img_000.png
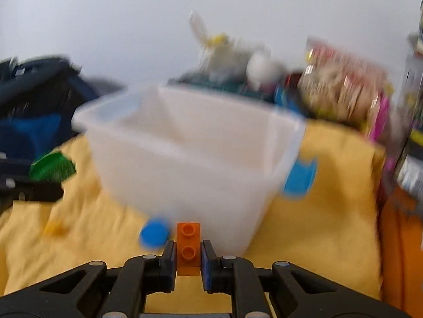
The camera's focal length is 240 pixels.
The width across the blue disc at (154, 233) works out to 0.04 metres.
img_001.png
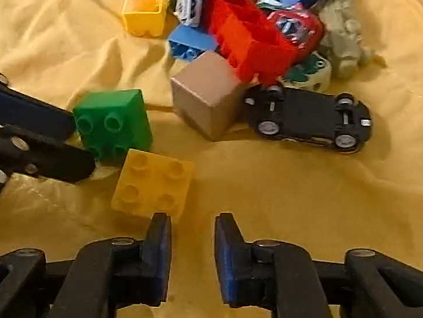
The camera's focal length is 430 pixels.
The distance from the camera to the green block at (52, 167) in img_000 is 0.17 metres.
